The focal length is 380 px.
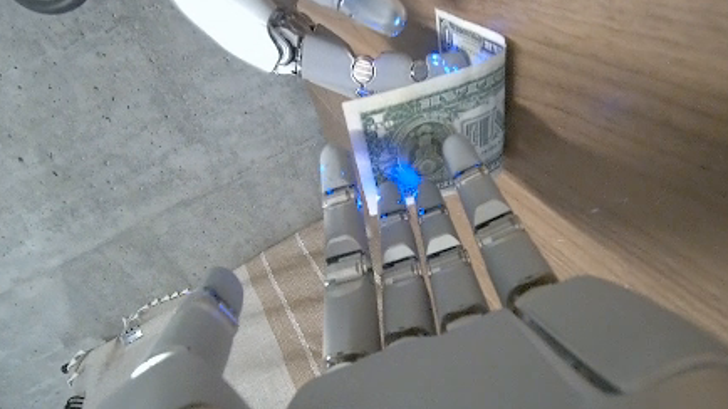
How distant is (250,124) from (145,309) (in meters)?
0.536

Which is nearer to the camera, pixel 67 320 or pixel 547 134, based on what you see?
pixel 547 134

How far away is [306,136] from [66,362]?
82.2cm

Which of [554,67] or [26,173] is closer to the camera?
[554,67]

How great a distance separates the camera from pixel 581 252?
181 mm

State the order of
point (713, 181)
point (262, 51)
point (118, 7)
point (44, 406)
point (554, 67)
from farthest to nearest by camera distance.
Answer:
point (44, 406) → point (118, 7) → point (262, 51) → point (554, 67) → point (713, 181)

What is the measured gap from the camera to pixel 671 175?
4.77 inches

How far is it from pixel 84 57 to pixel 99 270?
0.445 meters

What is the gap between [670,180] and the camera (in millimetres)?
122

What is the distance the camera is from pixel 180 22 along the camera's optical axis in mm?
747

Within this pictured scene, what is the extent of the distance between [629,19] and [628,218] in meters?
0.068

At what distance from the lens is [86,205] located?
826 millimetres

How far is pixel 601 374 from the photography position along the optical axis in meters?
0.057

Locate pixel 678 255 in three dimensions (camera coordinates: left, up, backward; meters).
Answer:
(-0.114, -0.017, -0.129)

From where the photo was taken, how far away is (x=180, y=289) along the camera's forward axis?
1.013 metres

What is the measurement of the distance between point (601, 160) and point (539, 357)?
11.4 cm

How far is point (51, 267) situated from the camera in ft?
2.809

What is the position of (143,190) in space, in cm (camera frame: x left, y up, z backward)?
(48.1, 2.4, -85.9)

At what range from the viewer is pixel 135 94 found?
2.523ft

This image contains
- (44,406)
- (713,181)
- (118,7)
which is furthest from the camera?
(44,406)

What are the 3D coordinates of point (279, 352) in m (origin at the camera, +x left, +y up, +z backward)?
(0.179, -0.294, -0.787)

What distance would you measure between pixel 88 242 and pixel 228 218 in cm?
29.5

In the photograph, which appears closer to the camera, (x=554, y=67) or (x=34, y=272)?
(x=554, y=67)
